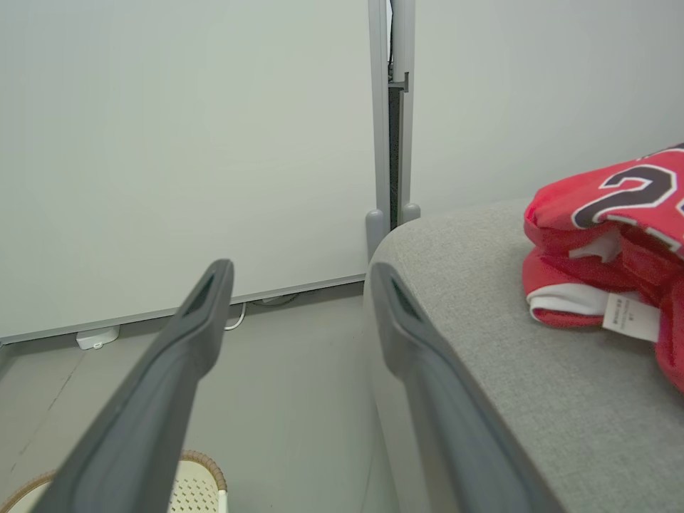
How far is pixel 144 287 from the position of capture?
73.9cm

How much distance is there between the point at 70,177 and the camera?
0.59m

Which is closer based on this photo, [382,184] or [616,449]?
[616,449]

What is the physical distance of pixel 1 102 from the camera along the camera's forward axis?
504mm

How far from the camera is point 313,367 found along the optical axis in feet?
2.35

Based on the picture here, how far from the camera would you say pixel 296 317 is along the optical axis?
846 millimetres

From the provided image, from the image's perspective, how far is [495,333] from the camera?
291mm

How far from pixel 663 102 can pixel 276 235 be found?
0.82 m

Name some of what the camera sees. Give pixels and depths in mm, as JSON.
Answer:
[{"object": "seat", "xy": [492, 355], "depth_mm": 276}]

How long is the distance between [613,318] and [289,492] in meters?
0.49

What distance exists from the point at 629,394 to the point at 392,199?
59.2 cm

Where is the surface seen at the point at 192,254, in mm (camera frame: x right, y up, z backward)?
(-322, 5, -722)

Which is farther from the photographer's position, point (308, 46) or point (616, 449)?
point (308, 46)

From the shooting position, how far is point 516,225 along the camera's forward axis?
41.8cm

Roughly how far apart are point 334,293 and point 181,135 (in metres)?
0.52

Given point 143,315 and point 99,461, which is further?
point 143,315

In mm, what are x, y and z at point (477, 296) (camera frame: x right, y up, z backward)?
(121, -36, -328)

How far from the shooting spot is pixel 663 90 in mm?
708
